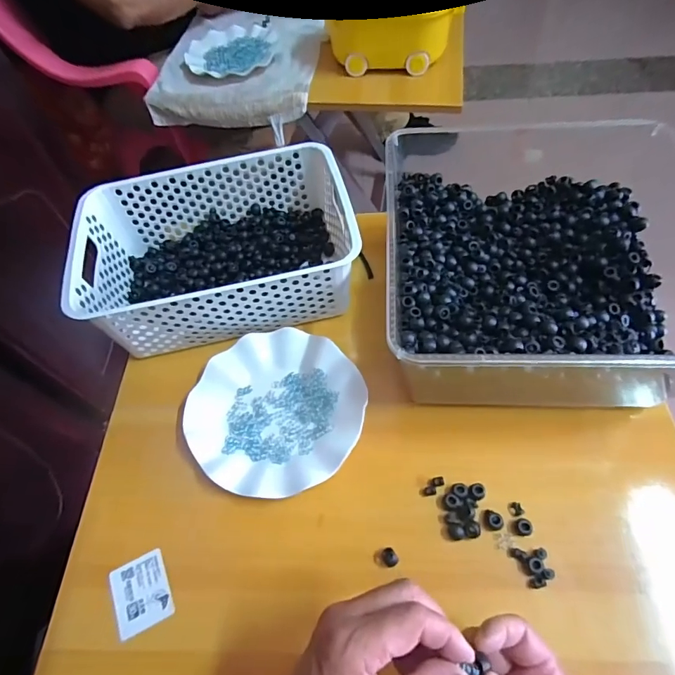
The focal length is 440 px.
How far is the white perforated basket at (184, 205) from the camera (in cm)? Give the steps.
Opposite edges: (60, 299), (360, 233)
Physical size ≈ 37.6 cm
Size in pixels = sqrt((360 - 60)^2 + (299 - 233)^2) = 307 px
Distance = focal length * physical size / size in pixels = 440 * 37.6 / 307 = 53.9 cm
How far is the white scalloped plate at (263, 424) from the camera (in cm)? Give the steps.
Opposite edges: (182, 413), (364, 413)
Physical size ≈ 19.6 cm
Size in pixels = 364 - 182 = 182 px
Distance = focal length * physical size / size in pixels = 440 * 19.6 / 182 = 47.4 cm
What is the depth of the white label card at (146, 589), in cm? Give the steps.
Opposite edges: (131, 560), (149, 629)
Physical size ≈ 6.5 cm
Size in pixels = sqrt((149 - 131)^2 + (629 - 560)^2) = 71 px
Distance = focal length * physical size / size in pixels = 440 * 6.5 / 71 = 40.3 cm
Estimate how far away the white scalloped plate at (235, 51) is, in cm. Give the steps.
Opposite edges: (184, 56), (275, 47)
Physical size ≈ 18.8 cm
Size in pixels = sqrt((275 - 184)^2 + (56 - 47)^2) = 91 px
Distance = focal length * physical size / size in pixels = 440 * 18.8 / 91 = 90.9 cm
